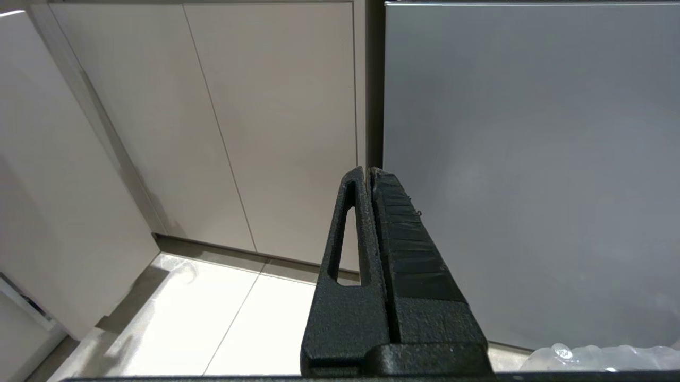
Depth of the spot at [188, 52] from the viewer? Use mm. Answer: 658 millimeters.
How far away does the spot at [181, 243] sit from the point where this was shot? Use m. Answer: 1.146 meters.
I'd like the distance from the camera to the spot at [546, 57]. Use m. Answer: 0.418 meters.
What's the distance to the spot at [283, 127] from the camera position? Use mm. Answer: 701 millimeters.
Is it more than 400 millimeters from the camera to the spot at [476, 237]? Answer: Yep.
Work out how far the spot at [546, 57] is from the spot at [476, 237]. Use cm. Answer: 32.6 centimeters.
